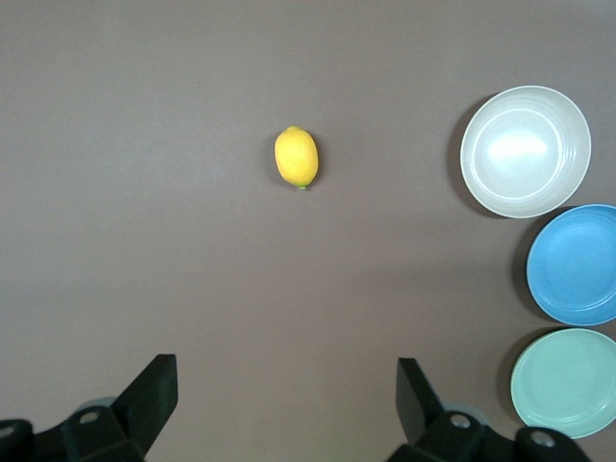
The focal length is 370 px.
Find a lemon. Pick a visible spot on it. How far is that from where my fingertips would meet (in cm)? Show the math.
Where the fingertips would meet: at (287, 376), depth ≈ 16.4 cm
Lemon: at (294, 148), depth ≈ 52.7 cm
Ahead = object depth - fingertip depth = 52.7 - 16.4 = 36.3 cm
Right of the fingertips ≈ -1.4 cm
Down from the fingertips ≈ -18.4 cm
Straight-line distance = sqrt(ahead^2 + right^2 + down^2) = sqrt(36.3^2 + (-1.4)^2 + (-18.4)^2) = 40.7 cm
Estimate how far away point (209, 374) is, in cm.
64.3
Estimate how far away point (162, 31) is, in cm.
56.6
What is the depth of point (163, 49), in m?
0.569
